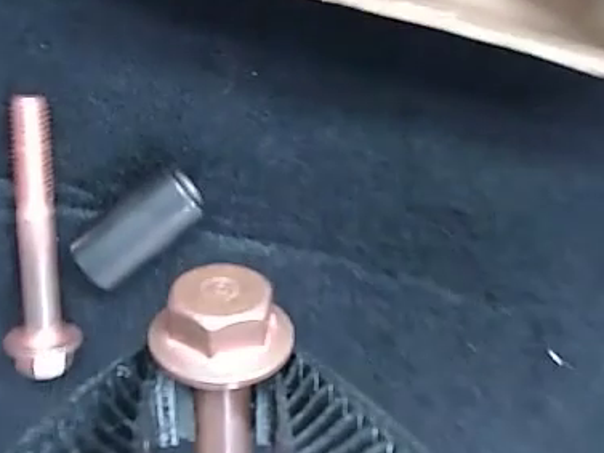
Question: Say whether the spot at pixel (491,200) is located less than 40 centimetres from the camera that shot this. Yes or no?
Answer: yes

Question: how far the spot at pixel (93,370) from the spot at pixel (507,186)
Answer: About 13.3 centimetres.

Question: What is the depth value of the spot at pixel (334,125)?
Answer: I'd estimate 19.7 centimetres.

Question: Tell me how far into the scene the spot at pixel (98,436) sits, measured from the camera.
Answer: 9.8 centimetres from the camera.

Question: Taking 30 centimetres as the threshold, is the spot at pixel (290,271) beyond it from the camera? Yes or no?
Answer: no

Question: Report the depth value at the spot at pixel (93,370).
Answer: 21.6 centimetres, roughly.

